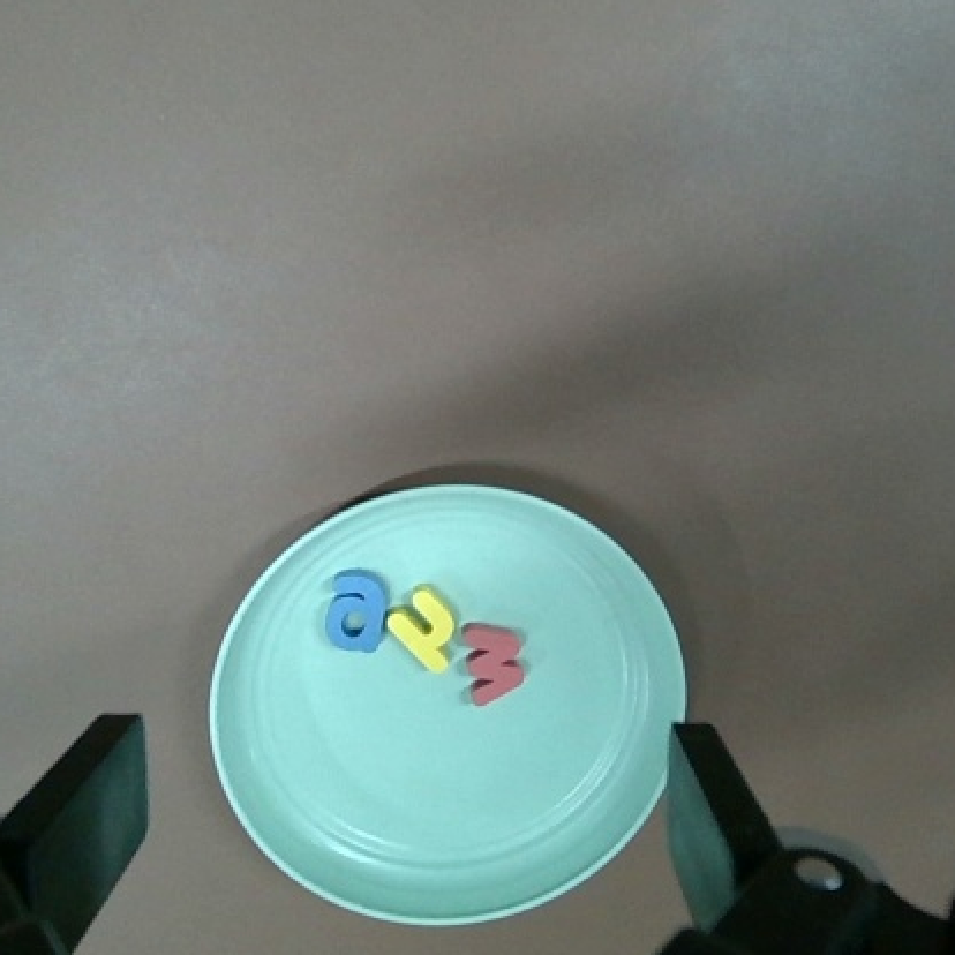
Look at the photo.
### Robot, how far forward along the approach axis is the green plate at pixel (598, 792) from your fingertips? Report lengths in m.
Estimated 0.224 m.

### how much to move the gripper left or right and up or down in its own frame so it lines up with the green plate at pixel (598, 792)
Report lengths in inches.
It's 2.7 in right and 4.7 in down.

